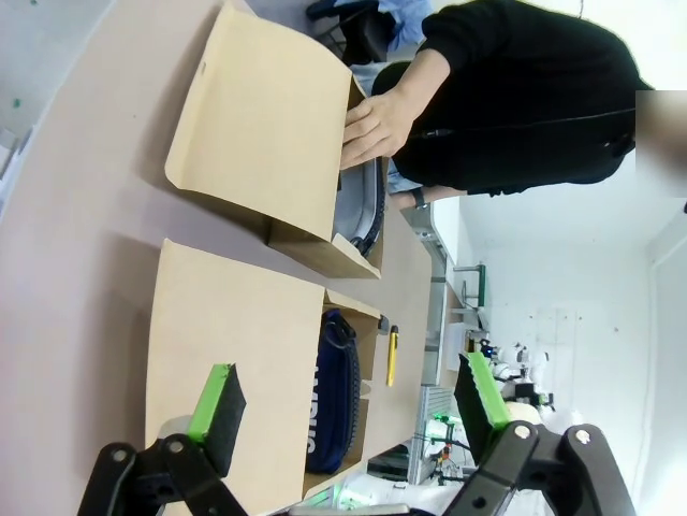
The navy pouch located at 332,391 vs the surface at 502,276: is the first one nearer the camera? Yep.
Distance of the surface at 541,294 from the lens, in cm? Maybe 355 centimetres.
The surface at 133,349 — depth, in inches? The depth is 11 inches.
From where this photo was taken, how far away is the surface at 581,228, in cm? Its depth is about 329 centimetres.
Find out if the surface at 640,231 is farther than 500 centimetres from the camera Nope.
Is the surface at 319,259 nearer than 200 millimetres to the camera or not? Nope.
